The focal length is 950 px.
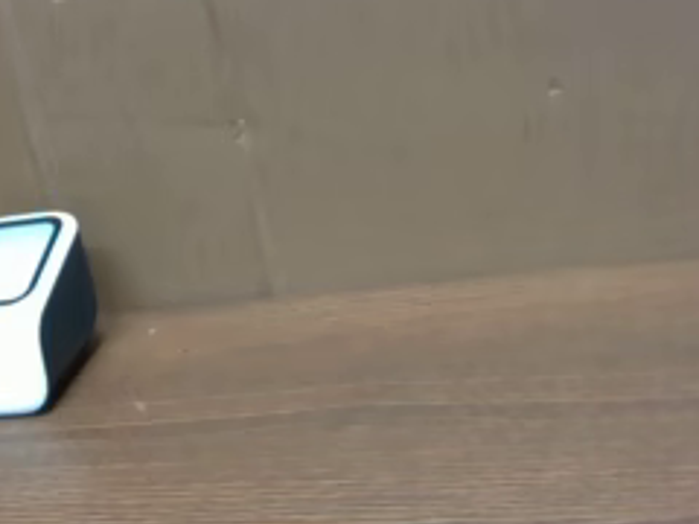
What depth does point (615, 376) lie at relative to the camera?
19.71 inches

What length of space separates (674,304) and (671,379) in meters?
0.09

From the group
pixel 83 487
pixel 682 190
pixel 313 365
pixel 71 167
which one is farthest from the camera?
pixel 71 167

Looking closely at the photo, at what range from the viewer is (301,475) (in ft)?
1.48

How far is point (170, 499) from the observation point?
1.476 feet

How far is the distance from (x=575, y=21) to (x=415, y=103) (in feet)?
0.33

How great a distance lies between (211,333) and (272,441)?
15.6 centimetres

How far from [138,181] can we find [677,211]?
0.35 m

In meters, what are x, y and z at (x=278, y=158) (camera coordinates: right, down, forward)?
(-0.049, -0.067, 0.630)

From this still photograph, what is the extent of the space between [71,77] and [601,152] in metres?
0.34

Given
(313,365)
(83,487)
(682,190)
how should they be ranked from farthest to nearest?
(682,190)
(313,365)
(83,487)

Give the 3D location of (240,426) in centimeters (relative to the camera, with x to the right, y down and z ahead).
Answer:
(-6.0, 8.9, 50.5)

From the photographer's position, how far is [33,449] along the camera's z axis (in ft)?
1.68

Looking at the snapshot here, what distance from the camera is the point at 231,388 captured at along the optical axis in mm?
546

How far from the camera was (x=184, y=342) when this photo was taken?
24.35 inches

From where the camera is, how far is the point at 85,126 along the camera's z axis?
63.7 cm

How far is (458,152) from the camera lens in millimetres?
614

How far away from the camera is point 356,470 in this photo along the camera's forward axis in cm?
45.1

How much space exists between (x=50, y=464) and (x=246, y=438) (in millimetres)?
109

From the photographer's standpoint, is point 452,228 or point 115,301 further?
point 115,301

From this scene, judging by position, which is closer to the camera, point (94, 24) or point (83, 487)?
point (83, 487)

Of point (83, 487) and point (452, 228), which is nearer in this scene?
point (83, 487)

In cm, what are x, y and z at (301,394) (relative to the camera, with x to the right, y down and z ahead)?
(-2.8, 7.5, 52.7)
